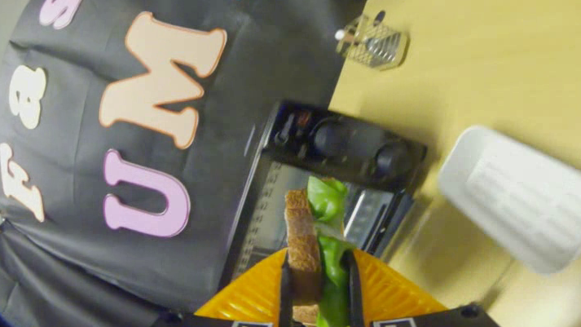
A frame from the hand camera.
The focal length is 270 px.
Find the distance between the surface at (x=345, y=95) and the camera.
around 644 millimeters
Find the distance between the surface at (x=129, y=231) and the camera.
around 742 millimeters
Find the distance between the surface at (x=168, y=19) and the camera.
around 586 millimeters
